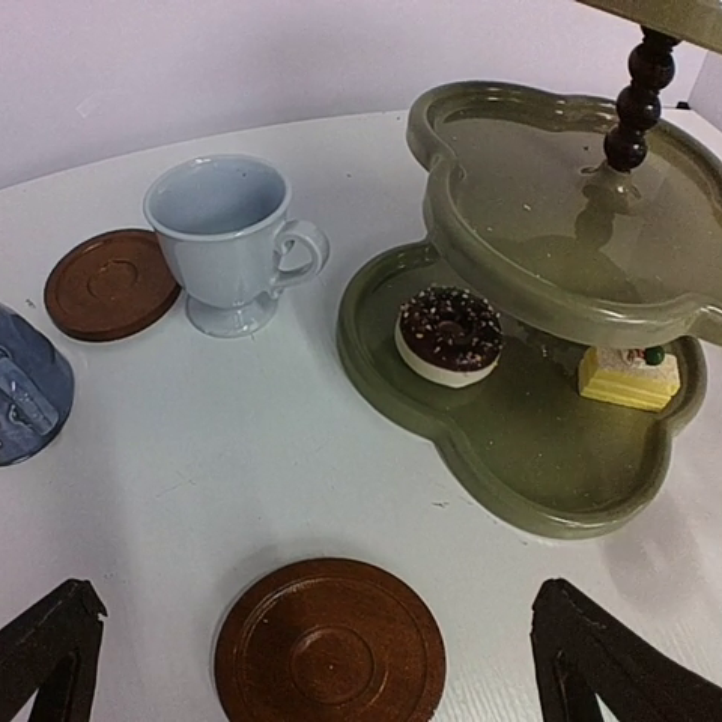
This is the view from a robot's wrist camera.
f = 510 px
> In a 180-degree rotated copy of this photo, is the gripper to the right of the yellow cake?
[a] no
[b] yes
b
> If the gripper were directly over the yellow cake but should be over the mug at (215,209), which way should it shift to correct the error, right or left?
[a] left
[b] right
a
> Rotate the picture 90 degrees anticlockwise: which edge, top or bottom, is the mug now closer to?
[a] bottom
[b] top
a
